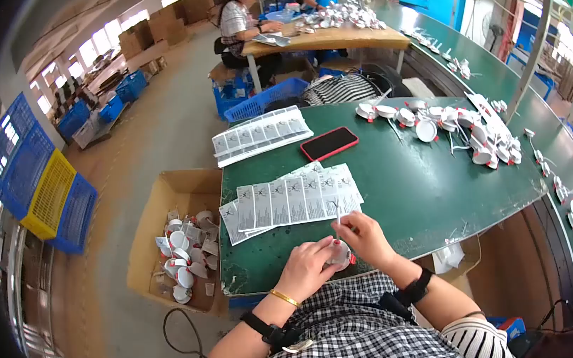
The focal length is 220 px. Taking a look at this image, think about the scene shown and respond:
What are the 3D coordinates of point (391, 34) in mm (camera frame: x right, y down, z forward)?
(724, -1065, 1177)

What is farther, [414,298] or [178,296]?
[178,296]

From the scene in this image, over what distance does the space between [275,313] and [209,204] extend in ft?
2.012

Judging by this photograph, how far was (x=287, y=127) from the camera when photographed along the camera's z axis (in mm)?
689

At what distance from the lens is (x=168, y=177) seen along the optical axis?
745 mm

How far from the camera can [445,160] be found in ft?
1.768

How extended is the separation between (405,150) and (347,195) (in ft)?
0.830

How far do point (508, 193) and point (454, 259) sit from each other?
58.5cm

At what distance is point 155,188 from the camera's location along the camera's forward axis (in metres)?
0.721

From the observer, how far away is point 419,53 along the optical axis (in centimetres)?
116.9

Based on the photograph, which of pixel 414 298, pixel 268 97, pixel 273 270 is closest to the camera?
pixel 414 298

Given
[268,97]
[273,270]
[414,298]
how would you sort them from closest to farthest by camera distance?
[414,298] < [273,270] < [268,97]

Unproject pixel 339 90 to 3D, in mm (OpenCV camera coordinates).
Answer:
(229, -402, 898)

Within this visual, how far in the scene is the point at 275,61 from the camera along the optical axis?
5.640ft

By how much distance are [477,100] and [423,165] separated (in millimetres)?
627

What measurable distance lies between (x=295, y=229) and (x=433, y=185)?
39.8cm

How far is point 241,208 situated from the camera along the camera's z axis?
1.754 feet

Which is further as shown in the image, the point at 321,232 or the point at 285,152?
the point at 285,152

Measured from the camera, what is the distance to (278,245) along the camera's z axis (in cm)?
47.1

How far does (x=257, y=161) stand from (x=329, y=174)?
21.8cm

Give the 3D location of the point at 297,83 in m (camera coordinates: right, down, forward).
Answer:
(0.080, -0.788, 1.676)

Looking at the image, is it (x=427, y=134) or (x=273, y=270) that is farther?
(x=427, y=134)

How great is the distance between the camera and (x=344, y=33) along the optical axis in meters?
1.261
